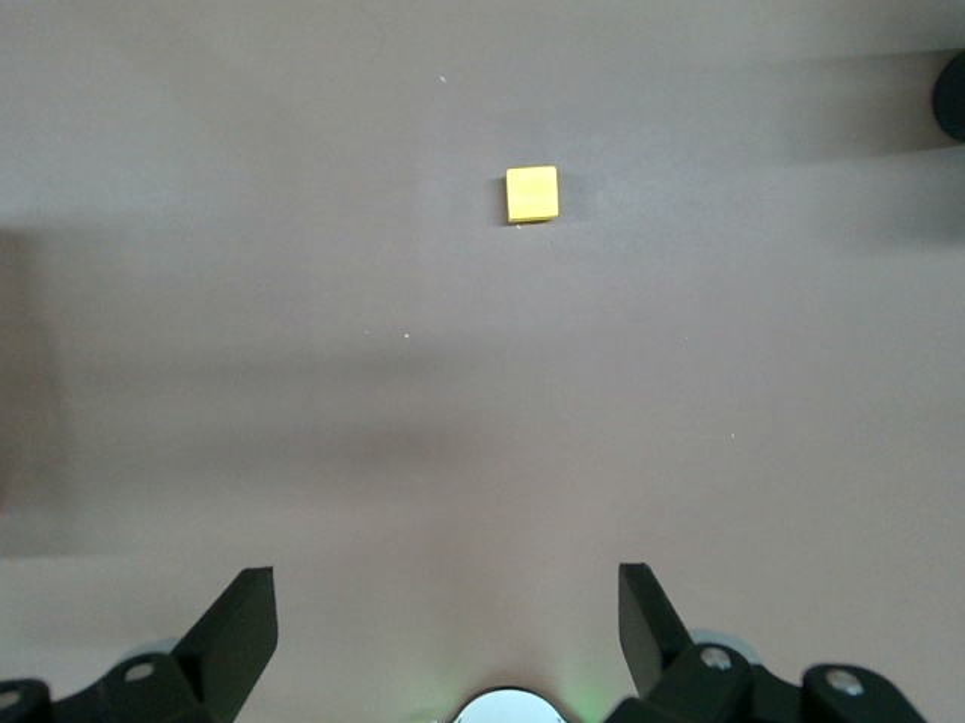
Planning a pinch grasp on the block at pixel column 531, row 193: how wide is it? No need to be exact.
53 mm
